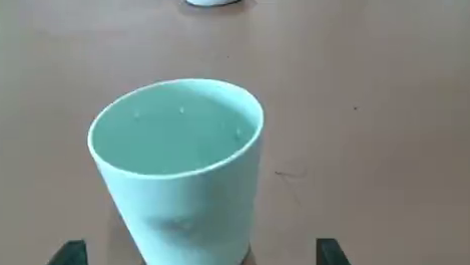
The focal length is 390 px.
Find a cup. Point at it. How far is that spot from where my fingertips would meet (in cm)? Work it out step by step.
Where the fingertips would meet: at (205, 241), depth ≈ 15.6 cm
Cup: at (180, 179), depth ≈ 14.0 cm
Ahead = object depth - fingertip depth = 14.0 - 15.6 = -1.6 cm
Right of the fingertips ≈ -0.8 cm
Down from the fingertips ≈ -2.8 cm
Distance = √(ahead² + right² + down²) = √((-1.6)² + (-0.8)² + (-2.8)²) = 3.3 cm
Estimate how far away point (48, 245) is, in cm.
21.9
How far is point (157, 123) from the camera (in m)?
0.206
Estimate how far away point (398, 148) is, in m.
0.272
